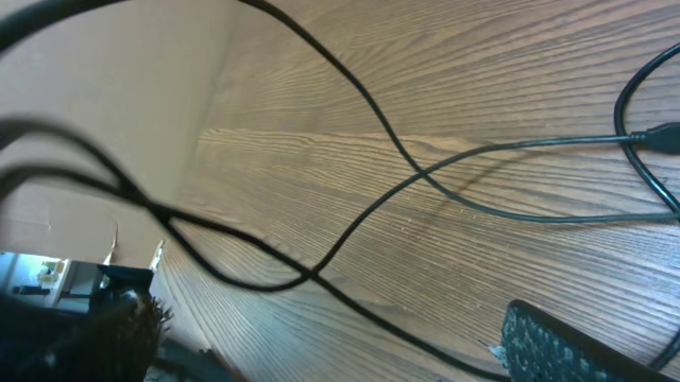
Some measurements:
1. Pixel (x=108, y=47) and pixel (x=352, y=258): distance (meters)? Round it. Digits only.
0.74
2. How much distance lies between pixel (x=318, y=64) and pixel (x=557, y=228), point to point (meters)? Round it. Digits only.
0.41
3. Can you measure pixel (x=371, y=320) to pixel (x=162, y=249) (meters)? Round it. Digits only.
0.70
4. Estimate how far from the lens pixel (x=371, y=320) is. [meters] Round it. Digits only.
0.33
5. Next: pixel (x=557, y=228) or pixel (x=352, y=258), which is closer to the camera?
pixel (x=557, y=228)
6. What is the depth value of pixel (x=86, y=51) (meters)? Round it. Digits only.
0.72
